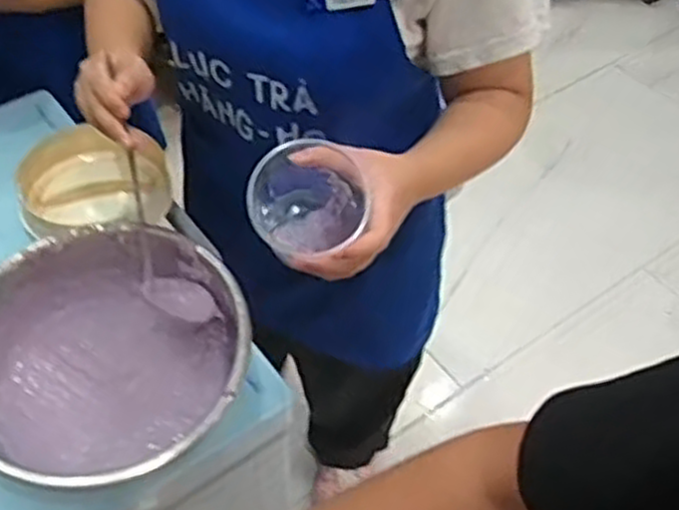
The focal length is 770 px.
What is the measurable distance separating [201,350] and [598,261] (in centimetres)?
175.9

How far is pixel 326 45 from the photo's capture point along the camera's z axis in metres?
0.72

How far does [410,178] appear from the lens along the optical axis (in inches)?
25.24

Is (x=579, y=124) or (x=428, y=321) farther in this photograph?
(x=579, y=124)

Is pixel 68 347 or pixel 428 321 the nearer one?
pixel 68 347

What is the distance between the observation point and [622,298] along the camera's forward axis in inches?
71.47

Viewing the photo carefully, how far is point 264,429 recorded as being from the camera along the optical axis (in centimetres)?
76.7

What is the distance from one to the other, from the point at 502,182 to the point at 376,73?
1.49 metres

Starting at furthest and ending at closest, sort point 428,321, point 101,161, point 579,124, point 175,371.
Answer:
point 579,124
point 428,321
point 101,161
point 175,371

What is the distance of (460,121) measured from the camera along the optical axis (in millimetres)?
742

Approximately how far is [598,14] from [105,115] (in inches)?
81.21

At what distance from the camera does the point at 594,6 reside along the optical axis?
2.37 m

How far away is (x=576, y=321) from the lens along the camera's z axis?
1.79 m

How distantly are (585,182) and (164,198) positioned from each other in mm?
1582

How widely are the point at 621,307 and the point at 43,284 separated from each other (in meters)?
1.40

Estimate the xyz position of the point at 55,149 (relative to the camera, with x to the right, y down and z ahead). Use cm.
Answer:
(-33.7, -12.5, 88.5)

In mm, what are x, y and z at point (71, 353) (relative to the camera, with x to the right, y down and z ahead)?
(-268, 98, 751)

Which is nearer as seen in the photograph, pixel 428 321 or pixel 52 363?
pixel 52 363

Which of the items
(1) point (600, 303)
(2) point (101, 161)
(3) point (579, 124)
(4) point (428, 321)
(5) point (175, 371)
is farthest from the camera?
(3) point (579, 124)

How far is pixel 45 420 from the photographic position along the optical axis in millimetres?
703

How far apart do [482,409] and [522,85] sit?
1.03 meters

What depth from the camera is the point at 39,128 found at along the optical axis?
0.98 m

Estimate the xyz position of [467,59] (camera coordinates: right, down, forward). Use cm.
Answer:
(11.8, -18.3, 73.0)
